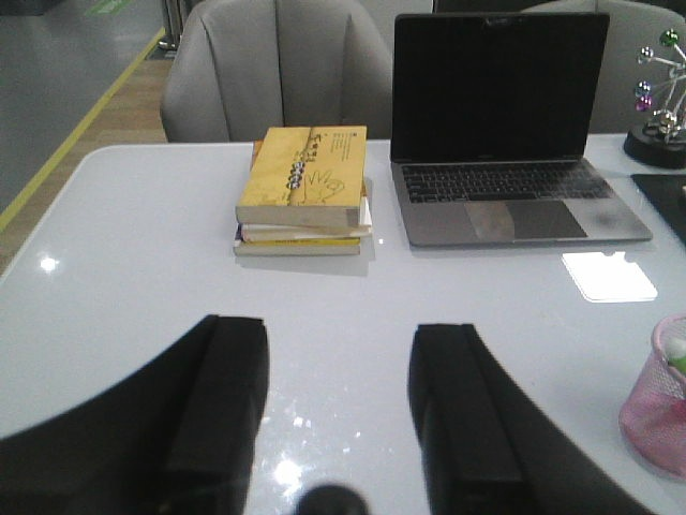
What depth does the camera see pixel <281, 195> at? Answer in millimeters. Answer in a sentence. In camera coordinates, pixel <281, 195> has a depth of 624 millimeters.
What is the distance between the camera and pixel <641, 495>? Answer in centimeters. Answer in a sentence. The camera is separated from pixel <641, 495> by 40.4 centimeters.
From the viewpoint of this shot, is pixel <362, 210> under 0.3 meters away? no
